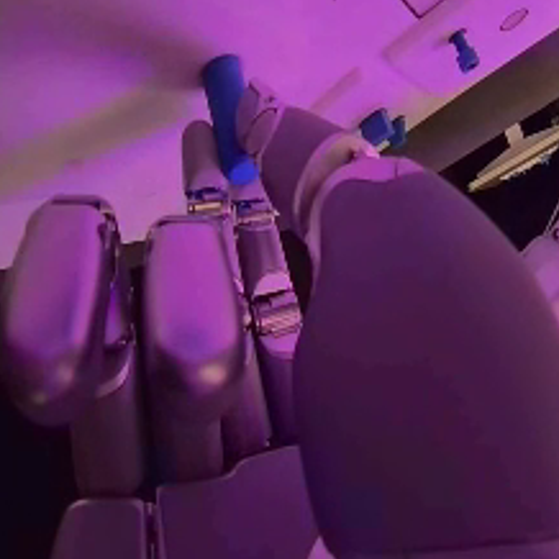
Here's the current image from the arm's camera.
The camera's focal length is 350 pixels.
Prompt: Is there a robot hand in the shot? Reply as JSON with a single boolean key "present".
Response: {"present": true}

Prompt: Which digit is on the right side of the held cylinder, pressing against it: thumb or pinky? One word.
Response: Thumb

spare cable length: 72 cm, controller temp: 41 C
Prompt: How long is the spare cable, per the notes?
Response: 72 cm

Prompt: What's the camera depth reading for point (265, 8) in inches?
Response: 4.7

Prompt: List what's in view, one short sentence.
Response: A dark robot hand gripping a blue cylinder, with a few more blue pieces on a pale surface lit purple.

